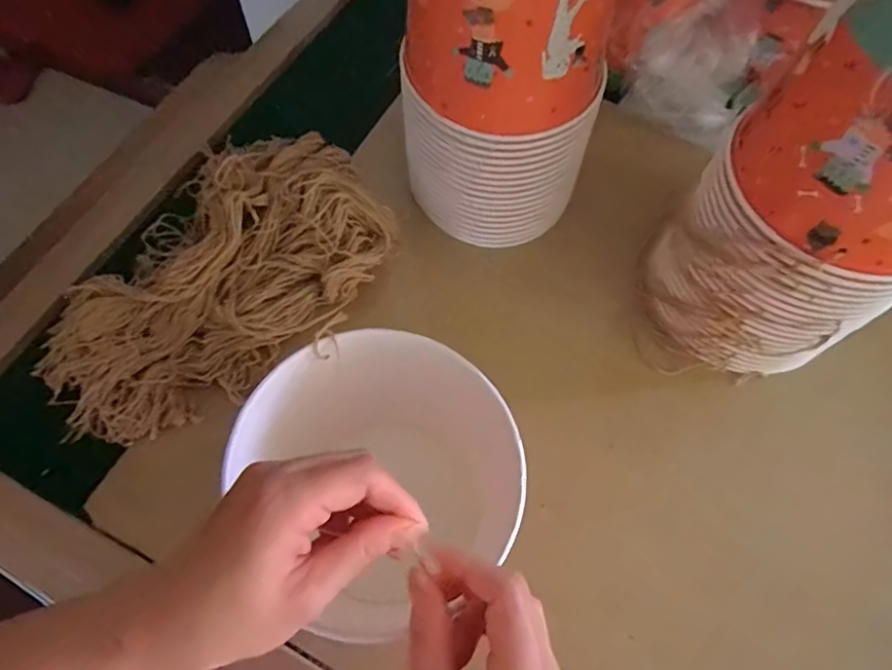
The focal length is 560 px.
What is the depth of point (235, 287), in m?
0.433
